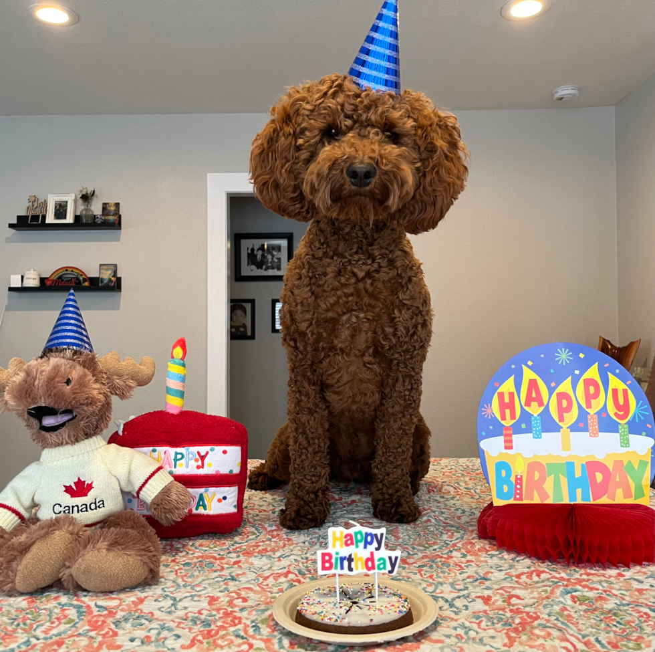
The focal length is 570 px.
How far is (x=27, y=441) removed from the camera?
337 centimetres

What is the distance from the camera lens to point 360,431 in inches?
53.3

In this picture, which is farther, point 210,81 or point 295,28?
point 210,81

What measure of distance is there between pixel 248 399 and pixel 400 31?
9.64ft

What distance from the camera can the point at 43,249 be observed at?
3.40 m

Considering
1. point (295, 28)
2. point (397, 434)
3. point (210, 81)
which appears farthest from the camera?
point (210, 81)

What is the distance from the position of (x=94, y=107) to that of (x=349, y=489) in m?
2.85

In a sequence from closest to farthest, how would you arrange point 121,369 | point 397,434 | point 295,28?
point 121,369
point 397,434
point 295,28

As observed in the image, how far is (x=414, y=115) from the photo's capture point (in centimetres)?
109

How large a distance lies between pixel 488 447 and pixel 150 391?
2.63m

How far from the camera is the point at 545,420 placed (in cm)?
108

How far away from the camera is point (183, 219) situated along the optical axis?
11.1 ft

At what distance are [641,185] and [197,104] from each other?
2.47 meters

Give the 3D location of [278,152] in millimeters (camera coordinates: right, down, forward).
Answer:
(-95, -335, 1110)

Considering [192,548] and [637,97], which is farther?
[637,97]

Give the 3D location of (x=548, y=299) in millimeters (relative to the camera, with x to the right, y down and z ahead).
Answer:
(1298, -153, 3377)

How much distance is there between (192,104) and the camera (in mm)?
3283

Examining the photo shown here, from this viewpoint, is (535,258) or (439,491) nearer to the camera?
(439,491)

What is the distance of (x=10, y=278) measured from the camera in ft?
11.0

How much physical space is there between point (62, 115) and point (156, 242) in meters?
0.94

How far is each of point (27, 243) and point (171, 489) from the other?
292 cm

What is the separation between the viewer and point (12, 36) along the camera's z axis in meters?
2.50

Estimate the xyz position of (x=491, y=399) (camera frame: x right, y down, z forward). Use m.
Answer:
(0.32, 0.14, 1.12)
